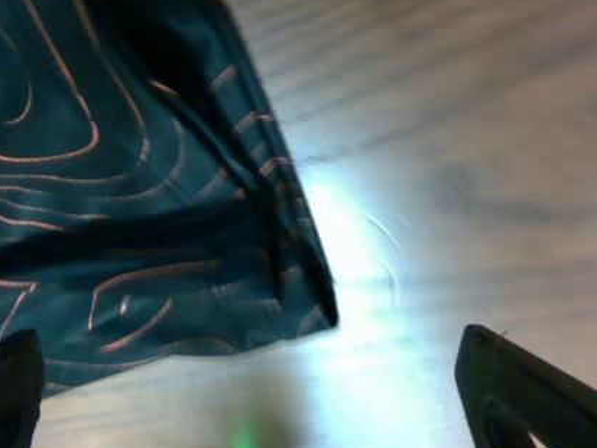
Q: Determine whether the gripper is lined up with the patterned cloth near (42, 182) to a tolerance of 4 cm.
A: nope
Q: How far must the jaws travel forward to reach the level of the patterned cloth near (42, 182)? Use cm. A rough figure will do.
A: 7 cm
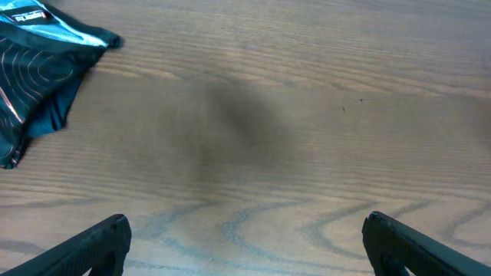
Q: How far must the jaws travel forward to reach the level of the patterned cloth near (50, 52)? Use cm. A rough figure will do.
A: 25 cm
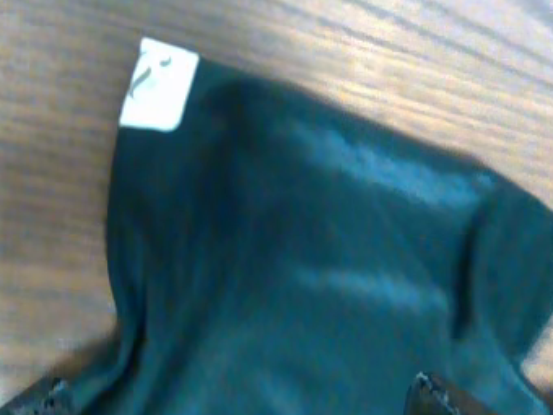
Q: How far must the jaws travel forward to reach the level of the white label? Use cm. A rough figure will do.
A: 11 cm
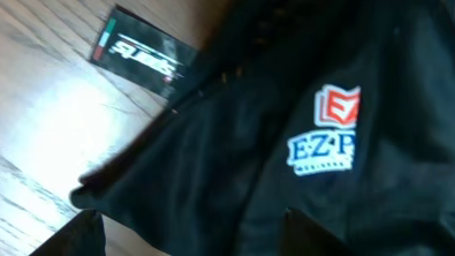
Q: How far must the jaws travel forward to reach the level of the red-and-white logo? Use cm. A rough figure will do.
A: 11 cm
